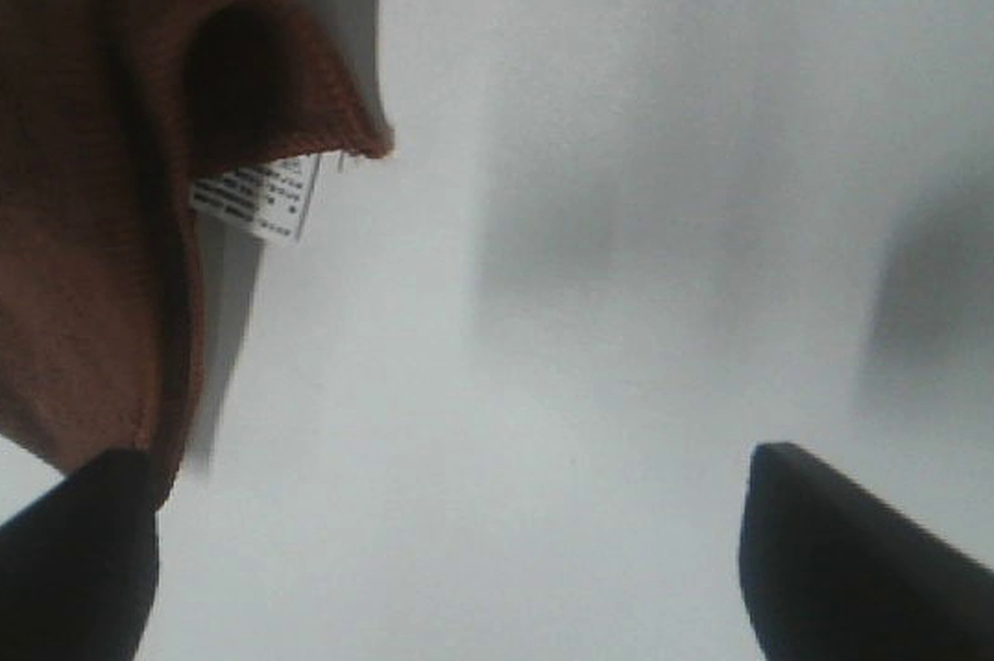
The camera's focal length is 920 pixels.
Along the gripper's pointing direction, would the white label located at 265,196 lie beyond a 4 centimetres advance?
Yes

Which side of the fingers is the white label located at 265,196 on, and how far over?
Left by 3.5 centimetres

wrist cam says up or down from the gripper's centerline for the white label located at 265,196?
Up

